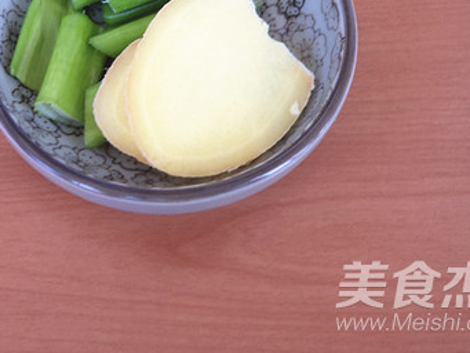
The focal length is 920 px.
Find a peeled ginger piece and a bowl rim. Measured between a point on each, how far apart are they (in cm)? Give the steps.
Peeled ginger piece: pixel (206, 84), depth ≈ 25.4 cm
Bowl rim: pixel (188, 190), depth ≈ 23.5 cm
Gap across the image ≈ 2.7 cm
Depth gap = 25.4 - 23.5 = 1.9 cm
Total distance = sqrt(gap across the image^2 + depth gap^2) = sqrt(2.7^2 + 1.9^2) = 3.3 cm
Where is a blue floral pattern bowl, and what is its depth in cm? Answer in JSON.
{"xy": [285, 13], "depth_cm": 29.2}
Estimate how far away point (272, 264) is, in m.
0.260
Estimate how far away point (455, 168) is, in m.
0.273
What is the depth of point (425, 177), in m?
0.272
